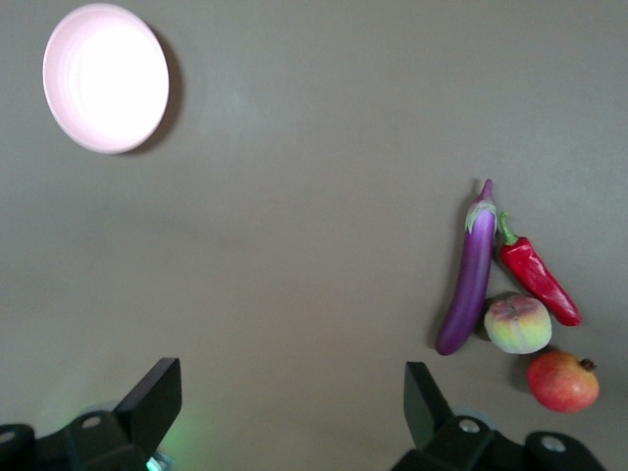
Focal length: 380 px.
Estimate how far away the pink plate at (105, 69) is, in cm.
56.2
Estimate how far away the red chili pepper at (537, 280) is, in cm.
48.7
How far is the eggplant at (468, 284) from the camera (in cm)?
51.9
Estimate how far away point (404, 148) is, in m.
0.52
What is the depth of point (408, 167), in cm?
52.4
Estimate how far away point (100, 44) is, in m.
0.54
